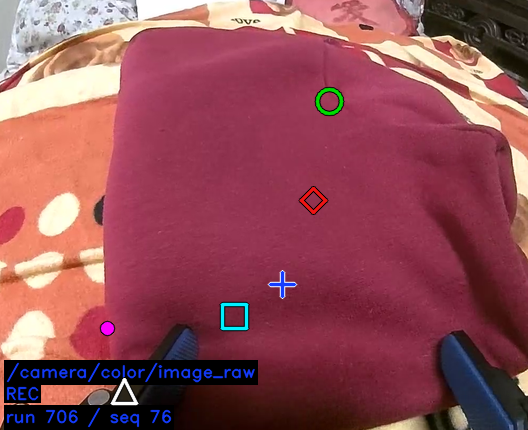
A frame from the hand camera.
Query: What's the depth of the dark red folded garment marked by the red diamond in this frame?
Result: 130 millimeters from the camera.
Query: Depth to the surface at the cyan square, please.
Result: About 108 millimeters from the camera.
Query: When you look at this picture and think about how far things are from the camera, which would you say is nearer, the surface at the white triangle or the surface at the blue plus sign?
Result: The surface at the white triangle is closer.
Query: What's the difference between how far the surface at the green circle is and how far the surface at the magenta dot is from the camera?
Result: The gap is 44 millimeters.
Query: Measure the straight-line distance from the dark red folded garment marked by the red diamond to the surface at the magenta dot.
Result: I'd say 105 millimeters.
